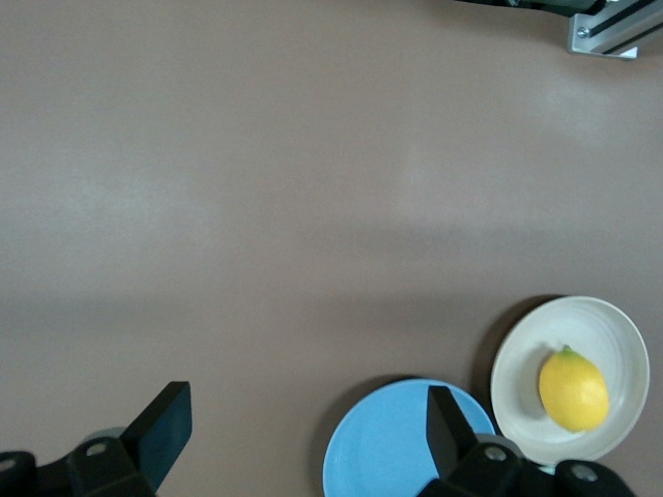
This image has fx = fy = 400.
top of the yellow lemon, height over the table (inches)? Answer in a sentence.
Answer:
Measured up from the table, the highest point of the yellow lemon is at 2.5 inches.
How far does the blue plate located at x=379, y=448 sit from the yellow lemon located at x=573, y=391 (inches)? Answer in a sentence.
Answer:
Between the yellow lemon located at x=573, y=391 and the blue plate located at x=379, y=448, the distance is 8.4 inches.
